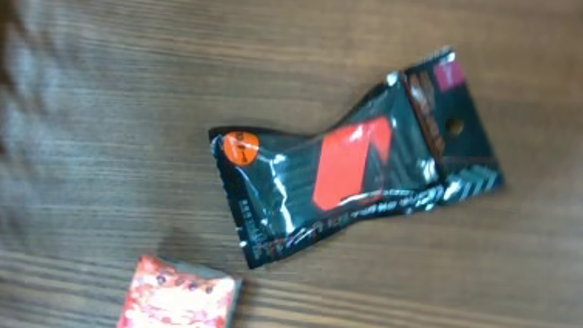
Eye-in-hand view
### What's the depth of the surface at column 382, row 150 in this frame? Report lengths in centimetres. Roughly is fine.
27

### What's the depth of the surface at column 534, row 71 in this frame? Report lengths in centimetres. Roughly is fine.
29

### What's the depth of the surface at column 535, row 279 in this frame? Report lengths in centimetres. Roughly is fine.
27

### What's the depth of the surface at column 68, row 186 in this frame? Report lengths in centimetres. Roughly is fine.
29

